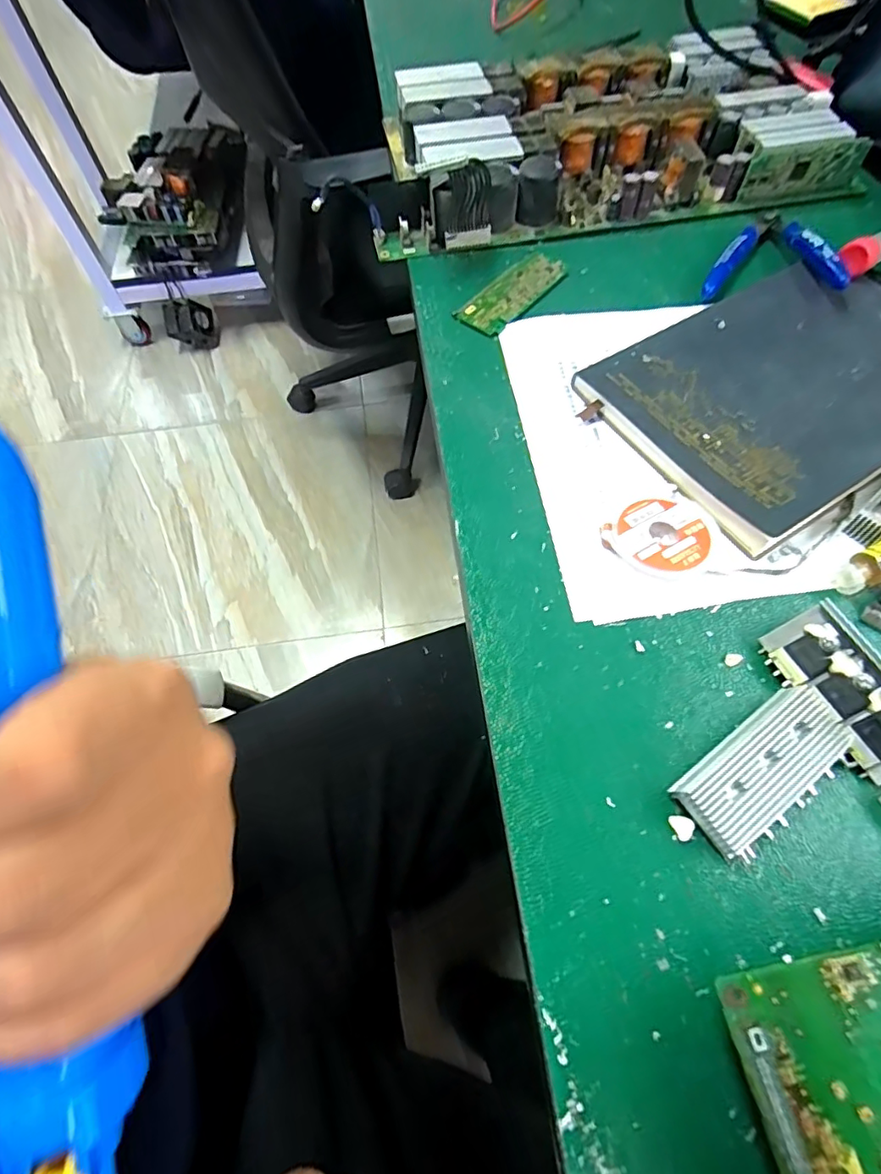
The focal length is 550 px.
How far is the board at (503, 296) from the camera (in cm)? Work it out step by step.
Edges: (474, 329), (554, 260)
Real span: about 7.1 cm
Span in pixels = sqrt((554 - 474)^2 + (329 - 260)^2) = 106 px
Distance from the camera = focal length * real span / span in pixels = 550 * 7.1 / 106 = 36.8 cm
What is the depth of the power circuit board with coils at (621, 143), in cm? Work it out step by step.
Edges: (383, 206), (869, 140)
Real span: about 37.7 cm
Span in pixels = sqrt((869 - 383)^2 + (206 - 140)^2) = 490 px
Distance from the camera = focal length * real span / span in pixels = 550 * 37.7 / 490 = 42.3 cm
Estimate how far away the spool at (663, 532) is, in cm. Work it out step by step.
Edges: (600, 537), (713, 538)
Real span: about 5.6 cm
Span in pixels = sqrt((713 - 600)^2 + (538 - 537)^2) = 113 px
Distance from the camera = focal length * real span / span in pixels = 550 * 5.6 / 113 = 27.3 cm
